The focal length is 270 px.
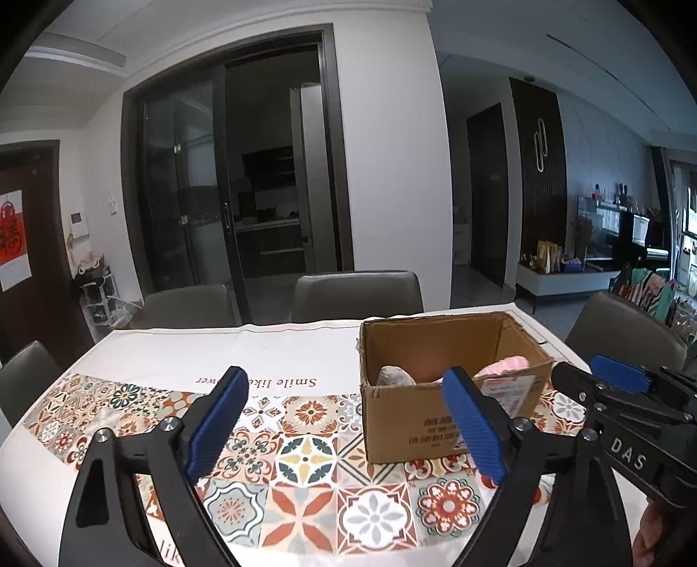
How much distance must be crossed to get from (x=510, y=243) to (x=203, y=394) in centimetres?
290.3

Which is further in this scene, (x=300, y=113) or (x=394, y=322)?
(x=300, y=113)

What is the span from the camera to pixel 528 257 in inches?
83.89

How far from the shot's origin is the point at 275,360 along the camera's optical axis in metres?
0.57

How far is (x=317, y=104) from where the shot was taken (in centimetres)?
129.2

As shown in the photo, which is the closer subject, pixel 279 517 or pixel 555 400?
pixel 279 517

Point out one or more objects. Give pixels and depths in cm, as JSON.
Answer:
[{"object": "tablecloth", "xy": [305, 458], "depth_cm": 32.8}, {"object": "open cardboard box", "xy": [418, 419], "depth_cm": 26.6}]

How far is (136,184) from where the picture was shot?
134.3 cm

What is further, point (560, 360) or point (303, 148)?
point (303, 148)

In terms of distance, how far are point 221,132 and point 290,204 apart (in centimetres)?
211.5

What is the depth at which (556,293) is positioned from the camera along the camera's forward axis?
1.94 metres

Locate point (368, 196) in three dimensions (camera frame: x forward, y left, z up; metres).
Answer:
(1.364, -0.124, 0.535)

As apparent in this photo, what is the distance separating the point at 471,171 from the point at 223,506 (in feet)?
12.54

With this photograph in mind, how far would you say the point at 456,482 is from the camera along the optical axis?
0.860 ft

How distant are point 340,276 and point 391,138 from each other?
95.8 centimetres

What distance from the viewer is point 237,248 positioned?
5.167 ft

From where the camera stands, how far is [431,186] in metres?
1.34

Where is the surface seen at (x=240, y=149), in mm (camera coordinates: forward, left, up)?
(3026, 1421, 1982)
